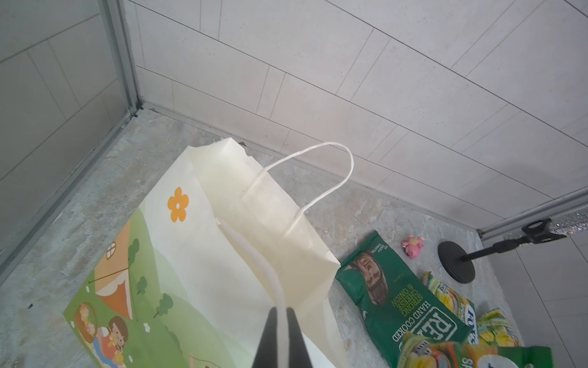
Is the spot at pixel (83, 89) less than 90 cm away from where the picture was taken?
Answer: yes
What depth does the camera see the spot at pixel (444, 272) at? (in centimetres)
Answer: 62.3 cm
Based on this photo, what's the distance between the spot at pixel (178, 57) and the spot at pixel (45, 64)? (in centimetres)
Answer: 22.6 cm
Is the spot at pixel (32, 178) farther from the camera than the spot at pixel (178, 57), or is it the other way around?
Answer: the spot at pixel (178, 57)
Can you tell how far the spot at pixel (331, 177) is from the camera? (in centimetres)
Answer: 64.6 cm
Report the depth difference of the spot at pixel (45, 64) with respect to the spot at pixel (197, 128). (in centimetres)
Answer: -24.7 cm
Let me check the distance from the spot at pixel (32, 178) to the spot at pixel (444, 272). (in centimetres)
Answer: 94.1 cm
